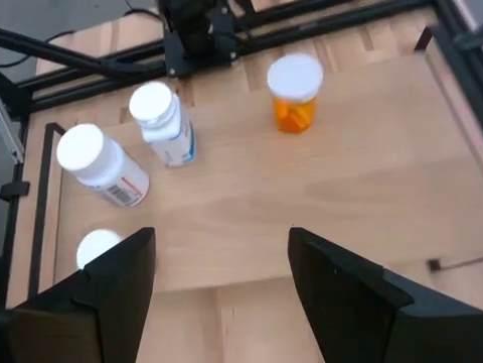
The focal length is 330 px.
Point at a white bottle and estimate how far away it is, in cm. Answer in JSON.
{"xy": [158, 112], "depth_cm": 27.3}
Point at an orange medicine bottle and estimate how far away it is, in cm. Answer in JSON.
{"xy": [294, 76], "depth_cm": 27.2}
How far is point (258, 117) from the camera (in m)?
0.34
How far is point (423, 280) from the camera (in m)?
0.38
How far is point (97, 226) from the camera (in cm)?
34.5
